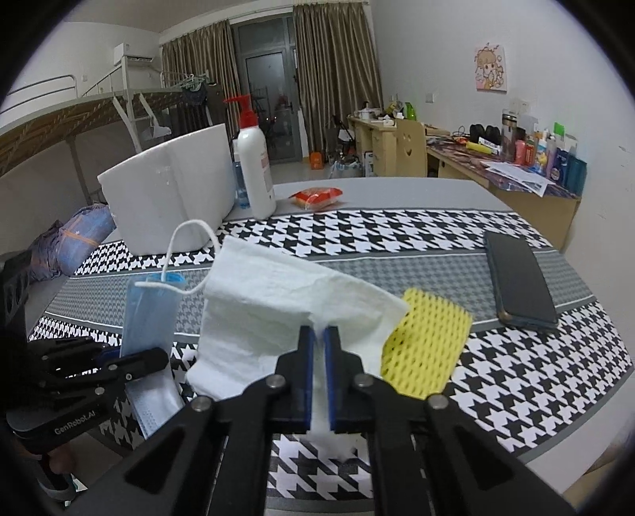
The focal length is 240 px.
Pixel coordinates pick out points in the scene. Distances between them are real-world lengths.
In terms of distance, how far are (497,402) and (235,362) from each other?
185 millimetres

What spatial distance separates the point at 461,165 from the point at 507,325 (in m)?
0.644

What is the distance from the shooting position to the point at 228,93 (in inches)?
109.33

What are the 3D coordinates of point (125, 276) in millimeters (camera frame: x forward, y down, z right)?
(295, 9, -304)

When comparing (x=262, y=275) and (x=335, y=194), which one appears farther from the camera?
(x=335, y=194)

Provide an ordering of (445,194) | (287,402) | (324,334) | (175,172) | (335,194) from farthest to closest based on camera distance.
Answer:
(445,194)
(335,194)
(175,172)
(324,334)
(287,402)

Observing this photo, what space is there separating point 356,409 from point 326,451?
87 millimetres

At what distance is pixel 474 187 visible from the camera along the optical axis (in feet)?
1.451

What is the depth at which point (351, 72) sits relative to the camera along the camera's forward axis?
2.653m

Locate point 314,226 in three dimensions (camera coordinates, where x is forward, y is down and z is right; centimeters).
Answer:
(33.7, -6.1, -0.5)

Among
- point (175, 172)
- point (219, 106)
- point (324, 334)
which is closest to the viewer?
point (324, 334)

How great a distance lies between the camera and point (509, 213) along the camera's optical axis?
342 millimetres

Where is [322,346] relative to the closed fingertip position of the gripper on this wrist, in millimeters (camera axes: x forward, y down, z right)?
(-12, 1, 1)

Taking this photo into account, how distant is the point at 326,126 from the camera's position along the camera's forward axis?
10.370 ft

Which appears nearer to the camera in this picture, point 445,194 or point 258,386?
point 258,386

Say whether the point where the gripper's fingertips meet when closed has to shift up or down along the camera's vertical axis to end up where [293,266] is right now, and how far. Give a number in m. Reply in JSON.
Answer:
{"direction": "up", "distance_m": 0.038}

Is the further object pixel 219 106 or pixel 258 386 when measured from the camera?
pixel 219 106

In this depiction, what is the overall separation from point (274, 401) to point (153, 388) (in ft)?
0.449

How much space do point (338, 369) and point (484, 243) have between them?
0.291 m

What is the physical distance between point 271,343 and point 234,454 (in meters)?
0.079

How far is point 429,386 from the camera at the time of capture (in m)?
0.134

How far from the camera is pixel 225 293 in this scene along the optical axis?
0.395ft

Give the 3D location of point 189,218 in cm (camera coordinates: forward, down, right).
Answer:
(28.7, -6.9, -17.1)

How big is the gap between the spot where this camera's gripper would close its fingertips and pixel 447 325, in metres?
0.106

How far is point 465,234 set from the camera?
29.3 cm

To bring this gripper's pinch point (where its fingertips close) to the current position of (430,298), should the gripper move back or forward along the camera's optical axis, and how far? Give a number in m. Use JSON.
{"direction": "forward", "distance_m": 0.061}

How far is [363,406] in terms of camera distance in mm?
68
